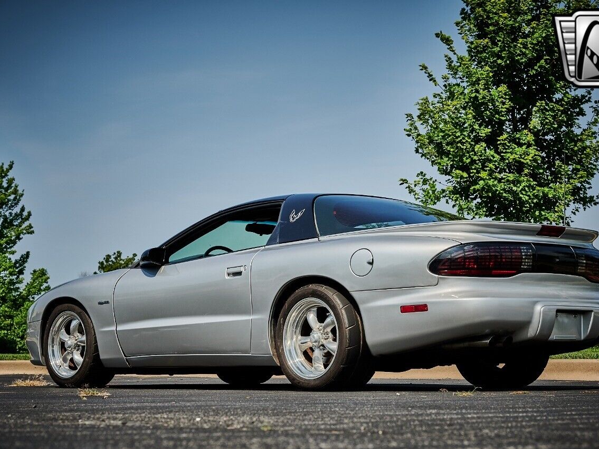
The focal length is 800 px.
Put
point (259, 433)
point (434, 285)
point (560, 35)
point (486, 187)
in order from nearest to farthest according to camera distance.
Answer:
point (259, 433)
point (434, 285)
point (560, 35)
point (486, 187)

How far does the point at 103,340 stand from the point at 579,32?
12.8m

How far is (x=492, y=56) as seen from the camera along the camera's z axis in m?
23.0

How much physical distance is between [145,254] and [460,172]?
1652cm

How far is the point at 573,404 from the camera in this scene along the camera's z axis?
446 cm

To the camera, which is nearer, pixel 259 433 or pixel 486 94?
pixel 259 433

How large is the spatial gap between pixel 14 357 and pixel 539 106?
50.1 ft

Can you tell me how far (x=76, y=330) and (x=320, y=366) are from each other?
2.90 m

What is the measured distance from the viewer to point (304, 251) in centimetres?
591

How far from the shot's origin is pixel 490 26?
929 inches

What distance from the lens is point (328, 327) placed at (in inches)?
226

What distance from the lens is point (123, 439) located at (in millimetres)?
2972

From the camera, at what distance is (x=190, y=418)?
3680mm

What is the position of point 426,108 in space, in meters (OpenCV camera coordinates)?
(3.78, -3.47, 23.85)

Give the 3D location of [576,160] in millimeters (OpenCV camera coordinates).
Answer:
(7965, -1839, 22937)

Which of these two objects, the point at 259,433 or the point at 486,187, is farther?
the point at 486,187

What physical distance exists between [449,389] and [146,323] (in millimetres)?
2619

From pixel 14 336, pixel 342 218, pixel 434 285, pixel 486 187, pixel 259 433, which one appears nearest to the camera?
pixel 259 433

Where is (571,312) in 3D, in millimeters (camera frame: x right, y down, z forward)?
(1872, 606, 5474)

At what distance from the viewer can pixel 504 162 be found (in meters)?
22.2

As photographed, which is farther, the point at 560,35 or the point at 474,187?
the point at 474,187

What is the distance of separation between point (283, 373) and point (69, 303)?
2.60 m

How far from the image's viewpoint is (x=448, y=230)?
17.9ft
